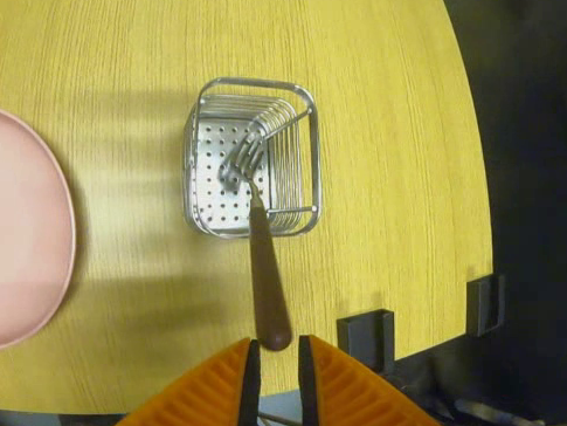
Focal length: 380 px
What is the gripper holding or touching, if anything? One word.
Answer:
Fork
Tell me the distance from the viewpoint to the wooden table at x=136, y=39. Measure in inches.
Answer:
11.3
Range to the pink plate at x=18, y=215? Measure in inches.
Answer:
9.4
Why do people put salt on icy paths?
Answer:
Salt lowers the freezing point of water, which helps the ice melt.
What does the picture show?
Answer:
It shows a fork with a brown handle in a metal wire basket on a wood-grain table, with a pink plate to the left and an orange gripper below.
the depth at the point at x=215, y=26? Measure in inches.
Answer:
12.4
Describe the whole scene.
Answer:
A square metal wire basket with a perforated base sits on a light yellow wood-grain table, with a fork leaning in it. Part of a pink plate shows at the left edge, and two small black blocks are near the table's edge at the lower right. Orange gripper fingers with black tips reach in from the bottom.
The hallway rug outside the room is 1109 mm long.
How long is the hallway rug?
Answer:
1109 mm
